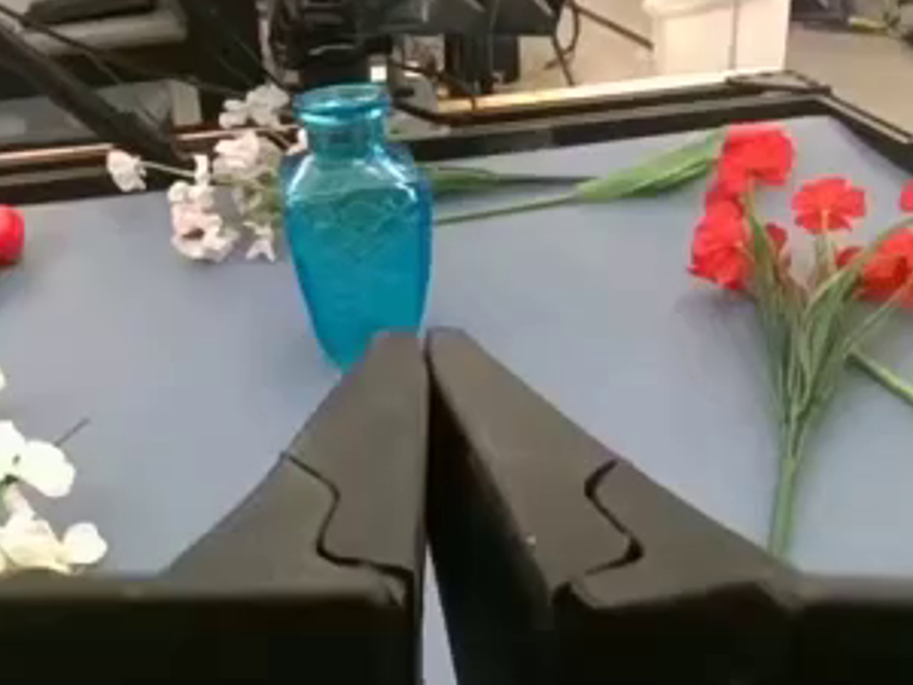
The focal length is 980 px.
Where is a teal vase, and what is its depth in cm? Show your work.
Position in the image: (354, 184)
Opposite edges: (286, 229), (429, 220)
Span in the image = √((429 − 286)² + (229 − 220)²) = 143 px
Physical span ≈ 6.6 cm
Depth = focal length × physical span / span in the image = 980 × 6.6 / 143 = 45.2 cm
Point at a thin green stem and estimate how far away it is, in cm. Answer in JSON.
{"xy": [881, 372], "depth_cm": 39.4}
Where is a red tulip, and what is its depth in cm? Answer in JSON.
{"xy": [1, 223], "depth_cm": 61.7}
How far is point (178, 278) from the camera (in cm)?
55.7
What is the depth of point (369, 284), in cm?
45.9
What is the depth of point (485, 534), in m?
0.075
